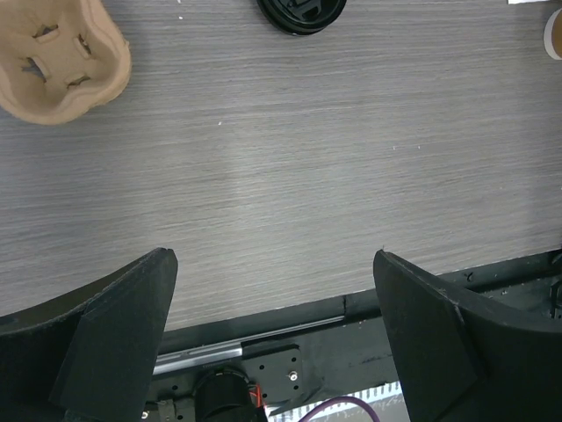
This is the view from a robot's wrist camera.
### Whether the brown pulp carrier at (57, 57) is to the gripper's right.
no

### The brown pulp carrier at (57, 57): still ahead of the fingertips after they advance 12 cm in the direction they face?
yes

